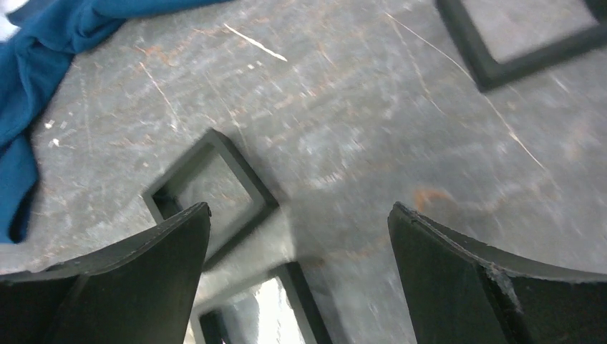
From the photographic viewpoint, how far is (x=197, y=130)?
9.29 inches

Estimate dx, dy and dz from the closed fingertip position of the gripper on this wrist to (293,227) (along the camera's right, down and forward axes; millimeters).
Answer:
(-3, 17, 43)

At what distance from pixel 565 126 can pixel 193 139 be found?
230 mm

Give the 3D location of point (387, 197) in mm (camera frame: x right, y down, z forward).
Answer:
(49, 14, 177)

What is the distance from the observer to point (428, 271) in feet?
0.337

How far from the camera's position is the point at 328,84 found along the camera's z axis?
205 mm

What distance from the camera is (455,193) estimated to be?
0.541ft

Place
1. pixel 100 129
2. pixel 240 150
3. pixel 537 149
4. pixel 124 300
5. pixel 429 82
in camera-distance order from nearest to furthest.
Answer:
pixel 124 300 < pixel 537 149 < pixel 429 82 < pixel 240 150 < pixel 100 129

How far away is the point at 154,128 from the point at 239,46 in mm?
96

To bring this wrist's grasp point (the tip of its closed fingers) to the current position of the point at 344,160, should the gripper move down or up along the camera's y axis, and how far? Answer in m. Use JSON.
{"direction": "up", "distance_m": 0.024}

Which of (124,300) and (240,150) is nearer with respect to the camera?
(124,300)

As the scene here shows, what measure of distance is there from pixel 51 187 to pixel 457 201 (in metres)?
0.336

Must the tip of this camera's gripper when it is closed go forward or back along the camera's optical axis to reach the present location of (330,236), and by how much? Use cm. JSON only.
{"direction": "forward", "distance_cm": 3.4}

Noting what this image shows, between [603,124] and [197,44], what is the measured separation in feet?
0.878

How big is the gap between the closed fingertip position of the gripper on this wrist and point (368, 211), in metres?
0.050

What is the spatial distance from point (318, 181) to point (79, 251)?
213 mm

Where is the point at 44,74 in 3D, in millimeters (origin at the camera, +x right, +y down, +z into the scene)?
(-253, -97, 301)

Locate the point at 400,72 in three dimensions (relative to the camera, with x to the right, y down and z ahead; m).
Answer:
(0.060, -0.062, 0.189)

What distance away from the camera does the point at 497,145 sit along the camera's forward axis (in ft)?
0.533

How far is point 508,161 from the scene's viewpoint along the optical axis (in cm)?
15.9

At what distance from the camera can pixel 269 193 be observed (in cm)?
20.0

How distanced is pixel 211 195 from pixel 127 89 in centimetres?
13.9

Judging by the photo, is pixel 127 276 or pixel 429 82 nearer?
pixel 127 276

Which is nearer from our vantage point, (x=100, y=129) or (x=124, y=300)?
(x=124, y=300)

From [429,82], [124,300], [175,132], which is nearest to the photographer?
[124,300]

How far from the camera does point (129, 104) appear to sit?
0.269 meters

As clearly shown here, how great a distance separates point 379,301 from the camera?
16.7 centimetres
